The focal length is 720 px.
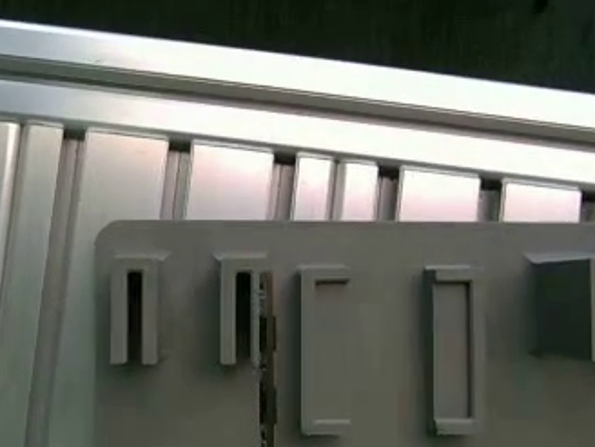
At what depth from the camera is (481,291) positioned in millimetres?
261

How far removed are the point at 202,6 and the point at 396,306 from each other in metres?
0.958

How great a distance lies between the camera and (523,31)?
3.950ft

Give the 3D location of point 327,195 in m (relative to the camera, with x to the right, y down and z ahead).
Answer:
(0.011, -0.010, 0.275)

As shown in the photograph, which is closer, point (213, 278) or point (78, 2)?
point (213, 278)

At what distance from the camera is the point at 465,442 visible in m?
0.267

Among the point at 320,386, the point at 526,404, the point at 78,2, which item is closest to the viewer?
the point at 320,386

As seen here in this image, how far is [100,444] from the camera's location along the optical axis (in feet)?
0.813

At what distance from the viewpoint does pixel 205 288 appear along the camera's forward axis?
0.846 ft

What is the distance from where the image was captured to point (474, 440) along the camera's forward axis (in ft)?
0.877

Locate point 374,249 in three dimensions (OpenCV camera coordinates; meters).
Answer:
(0.028, 0.010, 0.268)

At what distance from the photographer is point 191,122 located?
0.269 m

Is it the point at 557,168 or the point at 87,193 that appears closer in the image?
the point at 87,193

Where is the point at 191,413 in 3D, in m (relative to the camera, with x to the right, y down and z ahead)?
(-0.038, 0.068, 0.254)

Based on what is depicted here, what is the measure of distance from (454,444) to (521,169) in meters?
0.106

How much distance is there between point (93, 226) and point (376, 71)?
12.2cm

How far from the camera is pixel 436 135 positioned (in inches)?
11.09

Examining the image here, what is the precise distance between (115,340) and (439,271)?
115 millimetres

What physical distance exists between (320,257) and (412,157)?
0.053 metres

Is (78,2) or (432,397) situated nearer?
(432,397)

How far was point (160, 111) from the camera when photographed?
10.52 inches

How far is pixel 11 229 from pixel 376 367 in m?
0.143

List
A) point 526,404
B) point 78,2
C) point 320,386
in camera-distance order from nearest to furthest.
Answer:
1. point 320,386
2. point 526,404
3. point 78,2
